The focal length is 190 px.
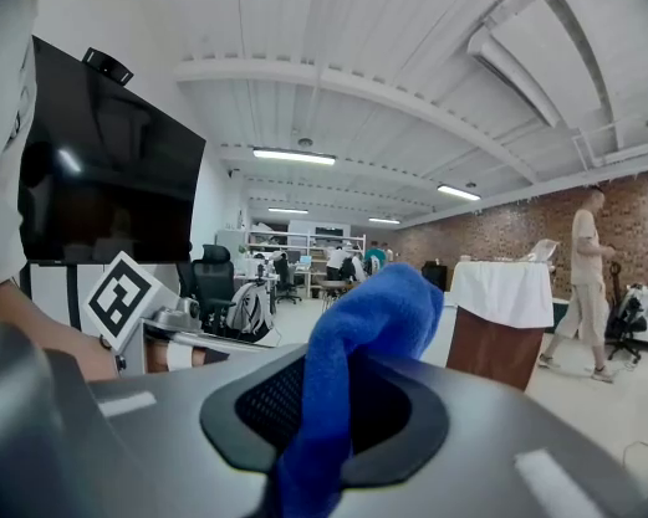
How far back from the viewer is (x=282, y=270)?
4.139 meters

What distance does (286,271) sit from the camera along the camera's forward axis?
4175mm

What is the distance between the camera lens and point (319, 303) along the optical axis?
13.776 ft

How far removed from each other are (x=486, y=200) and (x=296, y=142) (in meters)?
4.414

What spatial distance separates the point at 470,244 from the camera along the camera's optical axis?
3.927m

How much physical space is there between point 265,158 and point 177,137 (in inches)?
109.06

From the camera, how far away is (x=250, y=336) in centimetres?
143.3

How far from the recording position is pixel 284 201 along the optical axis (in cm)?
455.5

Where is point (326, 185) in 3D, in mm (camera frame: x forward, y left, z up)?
(4346, -54, 1777)

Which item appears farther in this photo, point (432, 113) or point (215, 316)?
point (432, 113)

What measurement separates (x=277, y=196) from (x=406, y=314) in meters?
4.822

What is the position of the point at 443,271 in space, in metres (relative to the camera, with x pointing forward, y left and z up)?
(4.318, -3.066, -0.335)

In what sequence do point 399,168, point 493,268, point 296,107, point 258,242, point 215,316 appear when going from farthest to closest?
1. point 258,242
2. point 399,168
3. point 296,107
4. point 215,316
5. point 493,268

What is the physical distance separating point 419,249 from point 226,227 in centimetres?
515.5

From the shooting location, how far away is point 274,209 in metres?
4.542

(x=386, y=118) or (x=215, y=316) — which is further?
(x=386, y=118)

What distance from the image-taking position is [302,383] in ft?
0.269

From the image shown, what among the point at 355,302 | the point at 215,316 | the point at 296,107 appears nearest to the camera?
the point at 355,302

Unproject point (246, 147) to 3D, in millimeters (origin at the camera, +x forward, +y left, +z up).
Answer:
(2853, 1359, 1943)

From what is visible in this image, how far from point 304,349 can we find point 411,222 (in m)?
5.867

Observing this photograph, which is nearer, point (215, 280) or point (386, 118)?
point (215, 280)

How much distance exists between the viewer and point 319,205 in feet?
15.257

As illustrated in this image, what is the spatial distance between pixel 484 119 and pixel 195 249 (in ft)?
14.143
